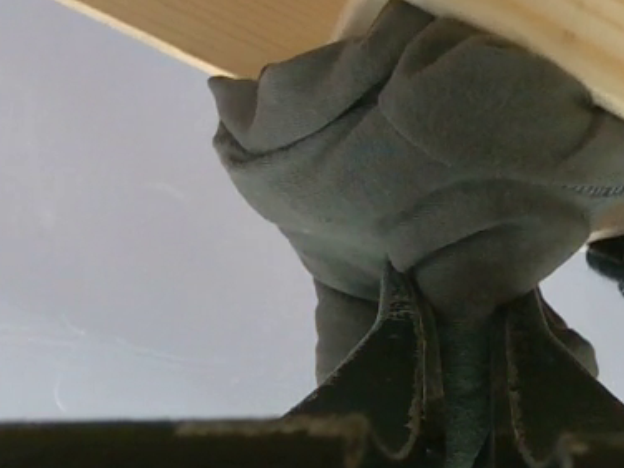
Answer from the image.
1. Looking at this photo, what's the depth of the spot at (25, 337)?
27.2 cm
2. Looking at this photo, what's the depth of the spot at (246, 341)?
29.1 cm
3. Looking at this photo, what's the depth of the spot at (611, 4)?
10.6 cm
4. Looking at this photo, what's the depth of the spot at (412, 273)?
11.8 cm
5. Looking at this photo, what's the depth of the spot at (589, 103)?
10.8 cm
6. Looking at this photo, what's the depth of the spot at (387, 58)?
11.3 cm
